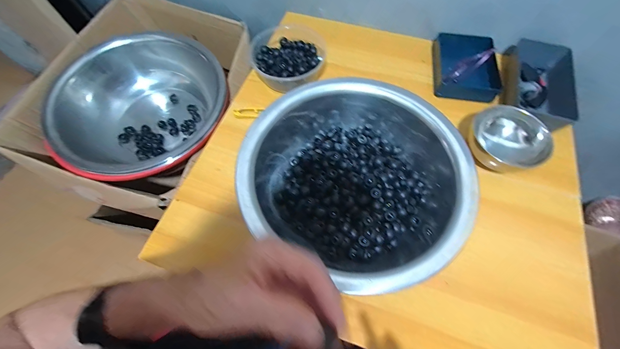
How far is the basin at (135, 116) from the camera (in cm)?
56.3
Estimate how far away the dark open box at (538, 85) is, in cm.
47.2
